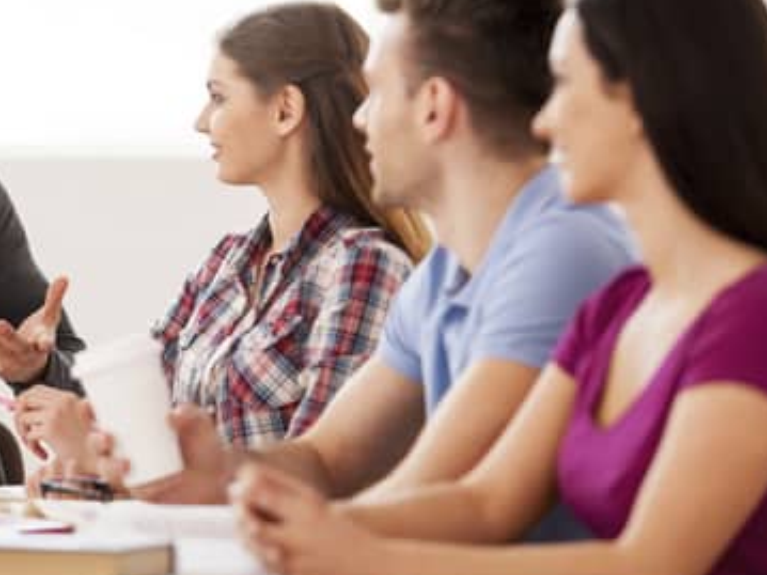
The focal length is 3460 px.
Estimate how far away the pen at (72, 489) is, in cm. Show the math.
Edge pixels: (38, 485), (114, 492)
Real size across the line of sight: about 7.7 cm
Size in the image = sqrt((114 - 38)^2 + (492 - 485)^2) = 76 px
Distance = focal length * real size / size in the image = 3460 * 7.7 / 76 = 350.6 cm
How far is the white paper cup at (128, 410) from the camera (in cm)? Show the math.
Edge pixels: (110, 340), (157, 481)
Real size across the line of sight: about 13.2 cm
Size in the image = sqrt((157 - 110)^2 + (481 - 340)^2) = 149 px
Distance = focal length * real size / size in the image = 3460 * 13.2 / 149 = 306.5 cm
